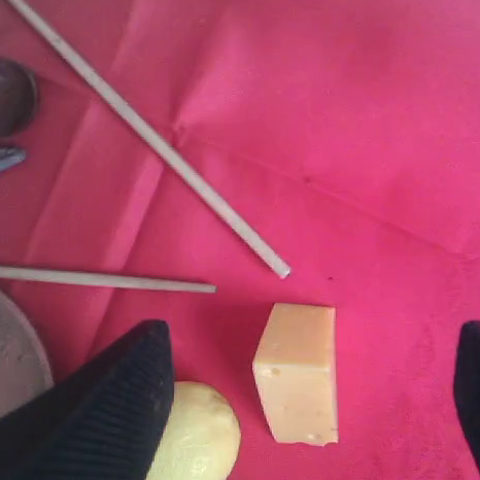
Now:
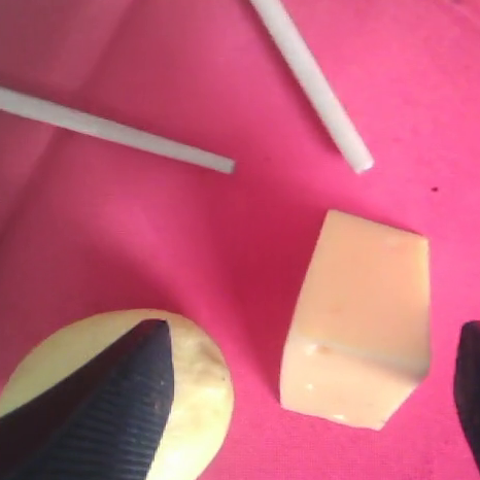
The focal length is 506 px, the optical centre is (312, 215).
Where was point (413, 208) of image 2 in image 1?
[321, 292]
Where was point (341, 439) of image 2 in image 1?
[314, 455]
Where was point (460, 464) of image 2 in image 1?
[393, 455]
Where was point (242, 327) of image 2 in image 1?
[237, 389]
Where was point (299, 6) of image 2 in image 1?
[237, 198]
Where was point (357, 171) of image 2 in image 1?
[282, 276]
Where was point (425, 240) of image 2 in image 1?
[333, 308]
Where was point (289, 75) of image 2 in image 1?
[238, 233]
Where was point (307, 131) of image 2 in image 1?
[253, 261]
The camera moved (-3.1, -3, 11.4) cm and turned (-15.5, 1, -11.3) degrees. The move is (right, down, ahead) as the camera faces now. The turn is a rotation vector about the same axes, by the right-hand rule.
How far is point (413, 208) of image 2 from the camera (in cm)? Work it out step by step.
Match in image 1: (321, 292)
Lens distortion: small
Without the rotation = (321, 292) rotated by (15.5, -1, 11.3) degrees = (310, 155)
Disparity in x = 310 - 413 = -103 px
Pixels from centre = 310 - 312 = -2 px
Depth = (focal length * move right - pixels from centre * move ahead) / disparity = (506 * (-3.1) - (-2) * 11.4) / (-103) = (-1568.6 - (-22.8)) / (-103) = -1545.8 / (-103) = 15.0 cm
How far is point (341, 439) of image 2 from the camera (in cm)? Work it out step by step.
Match in image 1: (314, 455)
Lens distortion: small
Without the rotation = (314, 455) rotated by (15.5, -1, 11.3) degrees = (275, 299)
Disparity in y = 299 - 439 = -140 px
Pixels from centre = 299 - 215 = 84 px
Depth = (focal length * move down - pixels from centre * move ahead) / disparity = (506 * (-3) - 84 * 11.4) / (-140) = (-1518 - 957.6) / (-140) = -2475.6 / (-140) = 17.7 cm
